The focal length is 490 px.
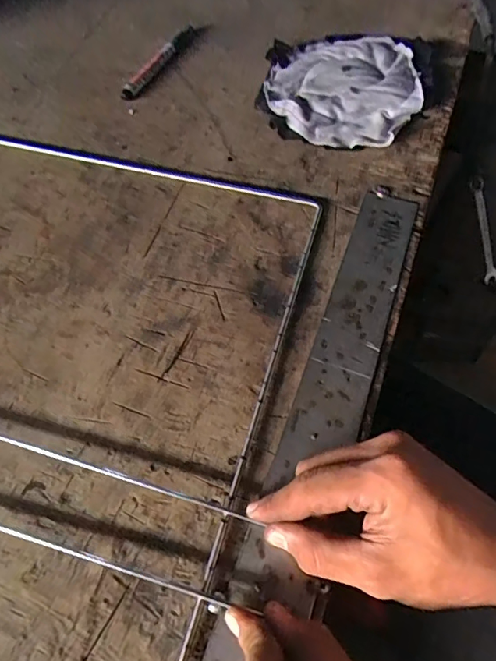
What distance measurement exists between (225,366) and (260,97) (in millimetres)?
288

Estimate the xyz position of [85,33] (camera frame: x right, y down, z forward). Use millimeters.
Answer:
(-183, -334, 547)

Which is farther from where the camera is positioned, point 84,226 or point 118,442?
point 84,226

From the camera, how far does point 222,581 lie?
0.27m

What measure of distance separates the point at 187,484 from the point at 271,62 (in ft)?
1.36

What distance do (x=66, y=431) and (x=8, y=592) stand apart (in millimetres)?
93

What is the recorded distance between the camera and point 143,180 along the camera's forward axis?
1.396 ft

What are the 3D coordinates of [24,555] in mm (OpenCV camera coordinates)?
(-126, 127, 275)

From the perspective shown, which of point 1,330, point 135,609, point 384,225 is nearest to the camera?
point 135,609

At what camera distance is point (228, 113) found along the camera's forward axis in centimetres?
47.2

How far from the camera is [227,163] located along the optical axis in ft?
1.44

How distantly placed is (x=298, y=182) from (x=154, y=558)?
0.32 m

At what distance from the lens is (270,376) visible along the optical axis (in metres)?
0.33

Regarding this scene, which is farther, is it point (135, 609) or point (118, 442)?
point (118, 442)

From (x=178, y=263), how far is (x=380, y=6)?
421 millimetres

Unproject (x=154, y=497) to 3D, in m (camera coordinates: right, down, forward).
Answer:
(-0.056, 0.100, 0.292)

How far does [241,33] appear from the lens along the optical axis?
1.783ft

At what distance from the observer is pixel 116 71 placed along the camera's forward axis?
20.52 inches

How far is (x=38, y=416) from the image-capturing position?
0.32m

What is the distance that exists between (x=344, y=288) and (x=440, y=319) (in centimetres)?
43.5

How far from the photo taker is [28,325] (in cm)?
35.3

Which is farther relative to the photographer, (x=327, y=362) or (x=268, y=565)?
(x=327, y=362)

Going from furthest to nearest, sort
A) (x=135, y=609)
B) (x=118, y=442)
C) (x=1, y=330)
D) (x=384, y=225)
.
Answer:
1. (x=384, y=225)
2. (x=1, y=330)
3. (x=118, y=442)
4. (x=135, y=609)
